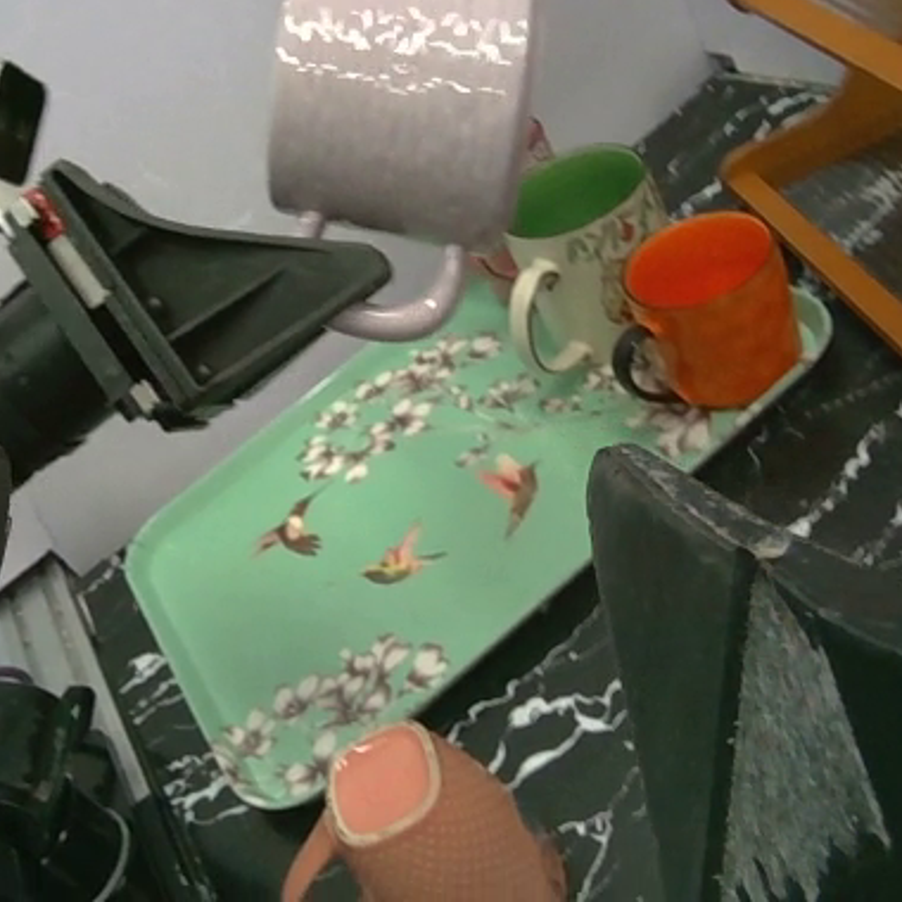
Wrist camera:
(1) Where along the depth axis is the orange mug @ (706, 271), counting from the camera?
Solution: 59.7 cm
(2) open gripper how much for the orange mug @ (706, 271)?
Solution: 8.9 cm
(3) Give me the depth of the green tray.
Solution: 62.2 cm
